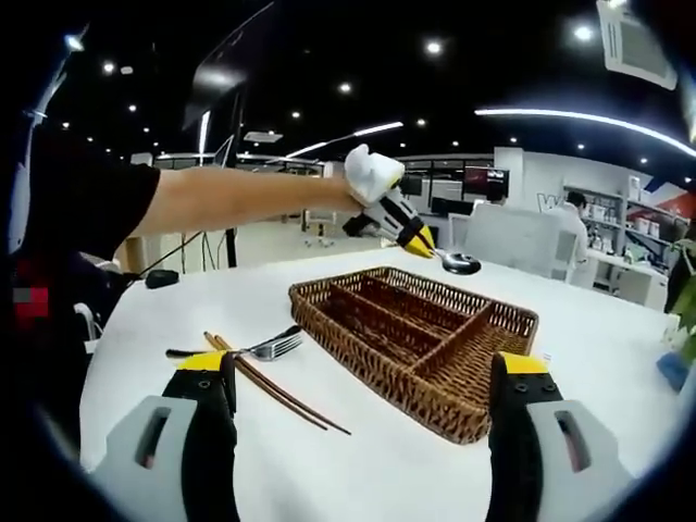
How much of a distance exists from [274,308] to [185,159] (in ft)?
19.159

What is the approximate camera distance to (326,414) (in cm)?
18.1

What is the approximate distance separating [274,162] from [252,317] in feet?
19.449

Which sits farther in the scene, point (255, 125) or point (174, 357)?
point (255, 125)

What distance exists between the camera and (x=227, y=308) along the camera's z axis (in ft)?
1.204

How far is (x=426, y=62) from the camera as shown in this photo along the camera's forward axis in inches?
84.67

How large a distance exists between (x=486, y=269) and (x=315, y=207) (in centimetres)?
67.8

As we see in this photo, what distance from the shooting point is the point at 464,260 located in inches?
12.47

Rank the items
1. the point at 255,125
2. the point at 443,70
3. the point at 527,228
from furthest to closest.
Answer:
the point at 255,125 → the point at 443,70 → the point at 527,228

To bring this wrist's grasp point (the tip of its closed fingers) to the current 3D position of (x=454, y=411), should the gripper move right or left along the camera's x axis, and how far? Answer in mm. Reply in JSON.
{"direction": "right", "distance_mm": 66}

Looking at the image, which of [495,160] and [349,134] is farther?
[349,134]

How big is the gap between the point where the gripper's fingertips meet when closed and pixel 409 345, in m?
0.179

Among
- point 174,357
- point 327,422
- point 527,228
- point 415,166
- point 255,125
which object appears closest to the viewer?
point 327,422

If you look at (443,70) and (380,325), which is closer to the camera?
(380,325)

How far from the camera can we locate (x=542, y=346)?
27.2 centimetres

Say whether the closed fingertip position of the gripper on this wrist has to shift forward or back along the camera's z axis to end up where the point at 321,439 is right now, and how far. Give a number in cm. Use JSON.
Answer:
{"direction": "forward", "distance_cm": 2.3}

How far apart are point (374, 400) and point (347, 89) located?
408.7 cm

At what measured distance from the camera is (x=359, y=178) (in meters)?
0.301

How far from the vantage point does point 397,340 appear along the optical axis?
0.300 m

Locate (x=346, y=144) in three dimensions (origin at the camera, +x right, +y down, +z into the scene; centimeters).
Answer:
(-34.0, -273.4, 527.4)

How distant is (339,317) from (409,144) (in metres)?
5.855

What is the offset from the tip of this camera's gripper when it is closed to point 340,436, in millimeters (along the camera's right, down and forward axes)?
(-28, 108, 29)

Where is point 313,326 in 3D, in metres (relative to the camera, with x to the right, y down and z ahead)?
(-0.065, 0.103, 0.308)

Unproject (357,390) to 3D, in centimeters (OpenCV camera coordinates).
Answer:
(-0.3, 14.9, 21.9)

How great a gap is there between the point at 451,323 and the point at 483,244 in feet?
2.524

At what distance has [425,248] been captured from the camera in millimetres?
356

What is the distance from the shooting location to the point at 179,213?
228mm
